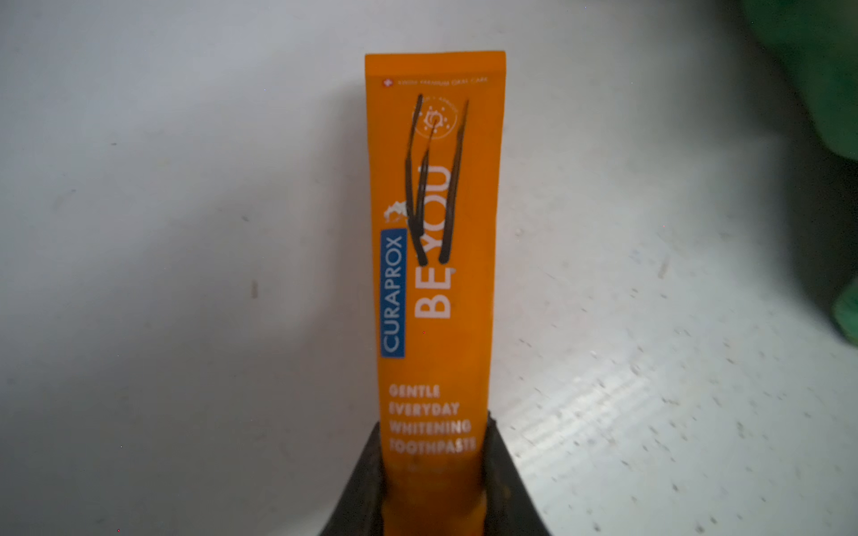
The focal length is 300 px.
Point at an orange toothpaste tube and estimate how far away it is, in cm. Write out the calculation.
Pixel: (433, 95)
Edges: (375, 293), (493, 293)
Span in pixels = 493 - 375 = 118 px
Real span: about 3.1 cm
Depth = focal length * real span / span in pixels = 300 * 3.1 / 118 = 7.9 cm
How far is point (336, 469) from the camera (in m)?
0.13
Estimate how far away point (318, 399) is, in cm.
13.2
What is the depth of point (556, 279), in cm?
13.4
